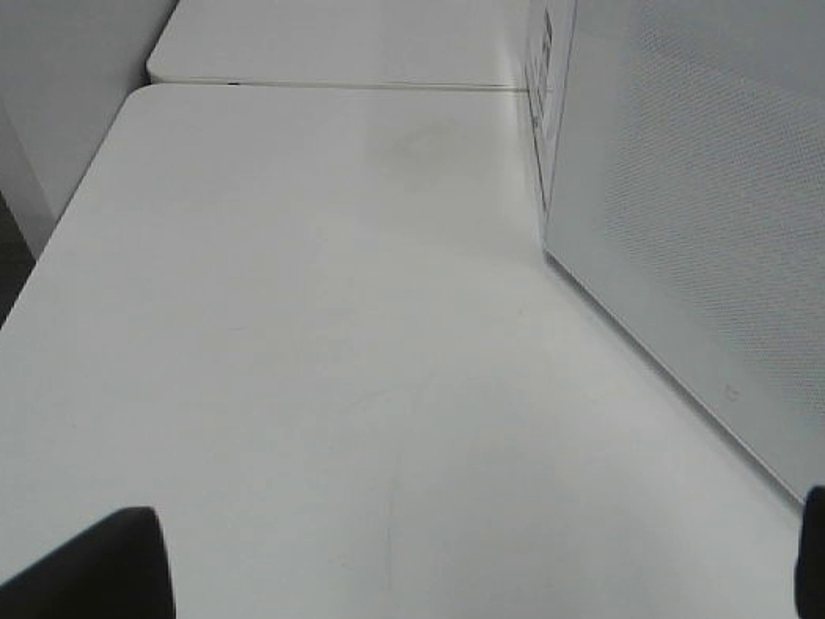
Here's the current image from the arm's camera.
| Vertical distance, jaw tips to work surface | 253 millimetres |
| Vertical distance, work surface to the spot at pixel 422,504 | 0 millimetres |
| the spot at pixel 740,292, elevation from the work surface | 97 millimetres |
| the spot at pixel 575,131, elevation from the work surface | 109 millimetres |
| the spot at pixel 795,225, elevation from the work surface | 148 millimetres |
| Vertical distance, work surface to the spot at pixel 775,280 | 116 millimetres |
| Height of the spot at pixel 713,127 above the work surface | 165 millimetres |
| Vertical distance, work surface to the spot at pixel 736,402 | 32 millimetres |
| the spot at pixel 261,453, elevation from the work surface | 0 millimetres |
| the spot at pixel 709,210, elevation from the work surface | 125 millimetres |
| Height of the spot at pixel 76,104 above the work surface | 41 millimetres |
